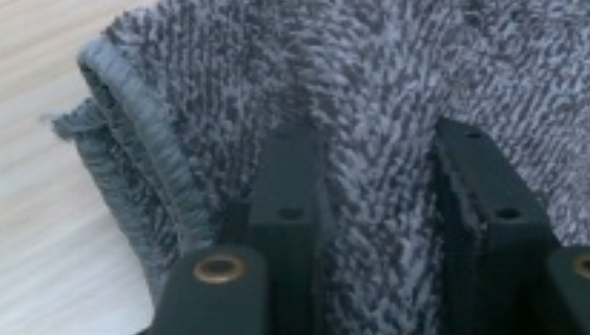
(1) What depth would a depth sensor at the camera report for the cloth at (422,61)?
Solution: 0.088 m
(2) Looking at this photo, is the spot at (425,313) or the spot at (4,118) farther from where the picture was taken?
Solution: the spot at (4,118)
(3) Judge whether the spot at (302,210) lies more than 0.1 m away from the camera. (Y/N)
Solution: N
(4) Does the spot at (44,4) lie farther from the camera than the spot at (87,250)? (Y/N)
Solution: Y
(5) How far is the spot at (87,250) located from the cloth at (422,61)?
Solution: 0.093 m
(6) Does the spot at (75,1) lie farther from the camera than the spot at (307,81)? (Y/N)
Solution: Y
